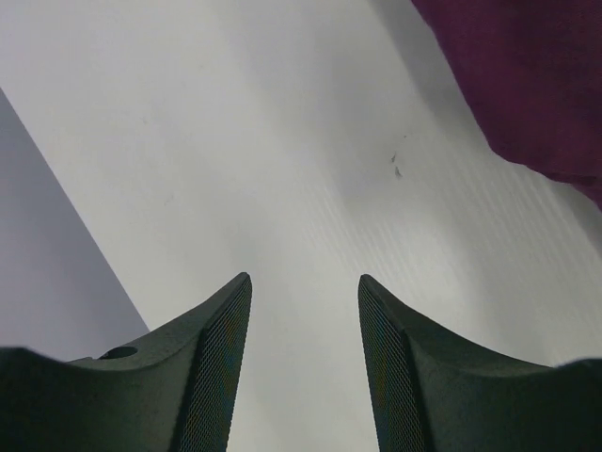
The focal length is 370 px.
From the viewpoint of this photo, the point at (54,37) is 28.1 centimetres away.
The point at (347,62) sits 19.7 centimetres from the camera.
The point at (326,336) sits 27.1 centimetres from the camera.
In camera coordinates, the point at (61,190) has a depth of 35.5 centimetres.
